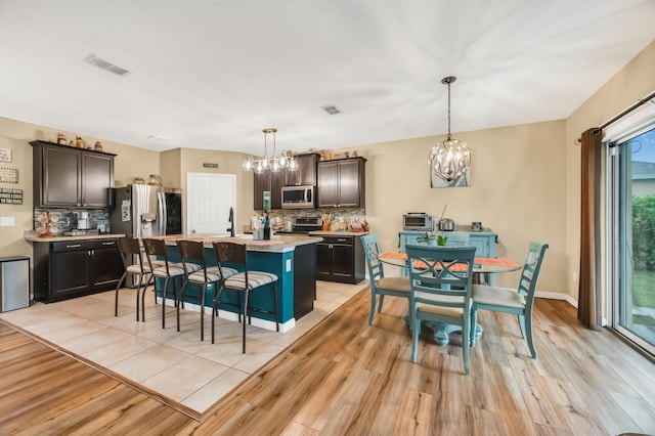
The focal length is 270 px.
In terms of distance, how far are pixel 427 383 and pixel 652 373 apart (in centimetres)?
183

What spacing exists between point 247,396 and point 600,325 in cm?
366

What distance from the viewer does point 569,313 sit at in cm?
342

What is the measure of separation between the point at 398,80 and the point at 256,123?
226 cm

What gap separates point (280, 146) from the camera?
561 centimetres

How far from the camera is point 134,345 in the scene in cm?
259

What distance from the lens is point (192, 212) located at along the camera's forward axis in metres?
5.63

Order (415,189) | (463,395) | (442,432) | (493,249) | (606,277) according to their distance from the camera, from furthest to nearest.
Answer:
(415,189), (493,249), (606,277), (463,395), (442,432)

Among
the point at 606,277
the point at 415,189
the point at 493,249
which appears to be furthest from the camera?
the point at 415,189

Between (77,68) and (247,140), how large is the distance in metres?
2.65

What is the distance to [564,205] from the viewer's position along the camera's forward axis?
4.02 metres

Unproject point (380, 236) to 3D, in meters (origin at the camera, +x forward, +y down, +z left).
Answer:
(5.28, 0.37, -1.02)

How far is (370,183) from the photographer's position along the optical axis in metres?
5.37

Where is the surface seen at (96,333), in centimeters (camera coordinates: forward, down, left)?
(287, 121, 244)

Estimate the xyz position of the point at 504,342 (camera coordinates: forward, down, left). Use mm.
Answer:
(2641, 1206, -1712)

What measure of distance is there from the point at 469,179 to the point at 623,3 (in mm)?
2872

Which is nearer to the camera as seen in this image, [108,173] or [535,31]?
[535,31]

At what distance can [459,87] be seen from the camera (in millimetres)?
3027

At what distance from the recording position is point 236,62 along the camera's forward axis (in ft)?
8.39

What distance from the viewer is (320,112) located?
12.4 ft

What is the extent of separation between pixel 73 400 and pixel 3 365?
3.49 ft

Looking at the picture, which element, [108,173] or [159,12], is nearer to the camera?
[159,12]
